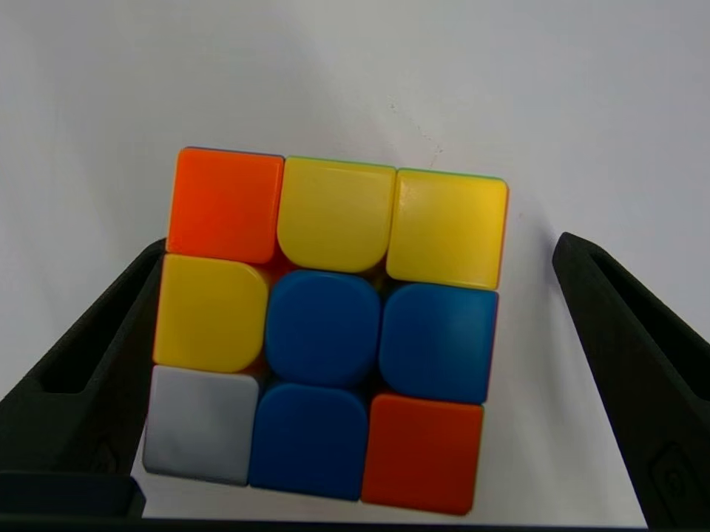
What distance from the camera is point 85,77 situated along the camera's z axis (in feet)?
0.526

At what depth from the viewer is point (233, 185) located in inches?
3.50

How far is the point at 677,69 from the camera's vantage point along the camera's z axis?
0.166m

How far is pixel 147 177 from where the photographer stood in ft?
0.515

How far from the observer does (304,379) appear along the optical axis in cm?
8.6

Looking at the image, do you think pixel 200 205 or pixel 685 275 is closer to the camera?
pixel 200 205

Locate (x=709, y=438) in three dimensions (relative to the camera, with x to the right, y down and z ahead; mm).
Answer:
(53, 26, 75)

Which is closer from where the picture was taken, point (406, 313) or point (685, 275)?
point (406, 313)

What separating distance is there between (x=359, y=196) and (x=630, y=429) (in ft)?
0.228

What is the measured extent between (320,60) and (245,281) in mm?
106

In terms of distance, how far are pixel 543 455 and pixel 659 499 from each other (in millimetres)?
69

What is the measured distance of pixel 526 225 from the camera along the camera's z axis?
0.159 metres

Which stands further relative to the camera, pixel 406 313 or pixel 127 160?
pixel 127 160

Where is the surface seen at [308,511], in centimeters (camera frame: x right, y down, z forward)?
(-1.5, 7.5, 14.4)

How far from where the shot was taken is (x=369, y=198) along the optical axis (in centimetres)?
8.8

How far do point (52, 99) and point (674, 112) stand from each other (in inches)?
8.31

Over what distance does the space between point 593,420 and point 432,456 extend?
0.311 feet

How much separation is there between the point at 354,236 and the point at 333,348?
0.81 inches

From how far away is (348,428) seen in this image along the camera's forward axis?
8.5 centimetres

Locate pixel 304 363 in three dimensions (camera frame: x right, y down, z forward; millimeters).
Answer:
(-9, 18, 86)

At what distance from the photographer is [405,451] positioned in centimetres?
8.5
